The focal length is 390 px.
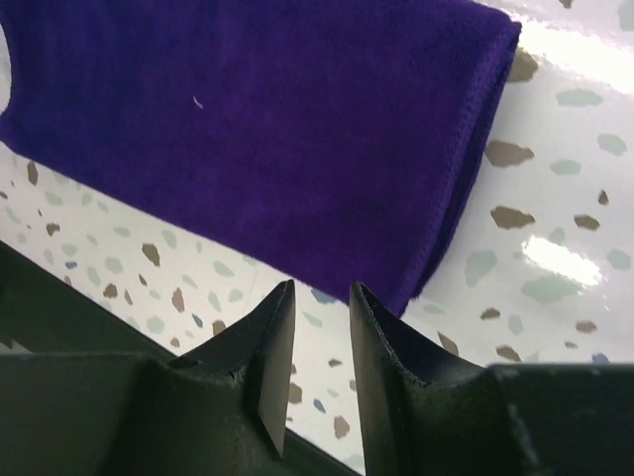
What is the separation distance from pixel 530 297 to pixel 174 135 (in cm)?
21.9

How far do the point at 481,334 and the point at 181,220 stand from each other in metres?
0.193

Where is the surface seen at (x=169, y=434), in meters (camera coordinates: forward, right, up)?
(0.040, -0.016, -0.020)

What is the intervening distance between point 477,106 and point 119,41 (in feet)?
0.691

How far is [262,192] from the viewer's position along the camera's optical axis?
0.733 ft

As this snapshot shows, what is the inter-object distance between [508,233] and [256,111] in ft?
0.477

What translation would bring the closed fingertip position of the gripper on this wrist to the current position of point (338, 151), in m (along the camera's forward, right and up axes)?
(0.052, 0.008, 0.066)

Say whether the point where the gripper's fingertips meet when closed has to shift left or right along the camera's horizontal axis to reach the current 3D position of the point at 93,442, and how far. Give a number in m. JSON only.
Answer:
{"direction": "left", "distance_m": 0.016}

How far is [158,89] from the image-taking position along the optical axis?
0.759 ft

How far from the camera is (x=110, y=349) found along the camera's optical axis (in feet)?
1.142

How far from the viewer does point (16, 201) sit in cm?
33.5

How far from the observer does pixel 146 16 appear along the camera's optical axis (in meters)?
0.220

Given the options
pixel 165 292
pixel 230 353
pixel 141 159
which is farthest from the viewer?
pixel 165 292

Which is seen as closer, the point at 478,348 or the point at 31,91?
the point at 478,348

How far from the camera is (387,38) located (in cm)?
17.6

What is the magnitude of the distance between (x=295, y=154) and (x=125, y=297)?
207mm

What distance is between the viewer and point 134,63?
0.765 ft

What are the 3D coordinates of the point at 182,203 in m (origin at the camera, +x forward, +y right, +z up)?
(0.246, -0.090, 0.025)

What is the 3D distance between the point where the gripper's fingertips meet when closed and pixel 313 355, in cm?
12.7

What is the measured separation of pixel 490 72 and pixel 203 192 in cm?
16.7

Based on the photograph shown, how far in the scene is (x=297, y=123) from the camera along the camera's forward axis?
0.205 metres

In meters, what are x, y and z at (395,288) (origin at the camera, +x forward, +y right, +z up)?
(0.203, 0.037, -0.023)

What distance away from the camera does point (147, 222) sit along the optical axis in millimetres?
282

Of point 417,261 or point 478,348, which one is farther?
point 478,348

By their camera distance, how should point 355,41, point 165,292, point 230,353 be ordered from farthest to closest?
point 165,292, point 355,41, point 230,353

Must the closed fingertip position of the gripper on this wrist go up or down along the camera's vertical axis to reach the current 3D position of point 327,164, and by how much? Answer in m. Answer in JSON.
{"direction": "up", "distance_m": 0.060}

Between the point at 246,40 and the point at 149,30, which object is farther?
the point at 149,30
